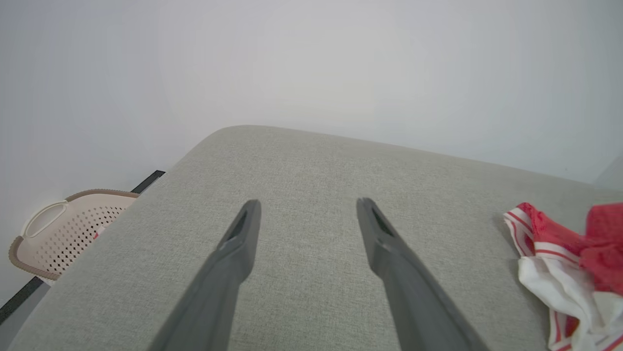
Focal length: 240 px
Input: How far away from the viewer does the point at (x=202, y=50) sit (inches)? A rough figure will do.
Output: Roughly 23 in
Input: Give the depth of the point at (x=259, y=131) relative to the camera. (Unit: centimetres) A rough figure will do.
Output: Roughly 51 cm
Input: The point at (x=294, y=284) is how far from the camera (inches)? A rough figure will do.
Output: Roughly 9 in
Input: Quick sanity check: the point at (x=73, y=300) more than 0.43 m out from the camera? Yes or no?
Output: No
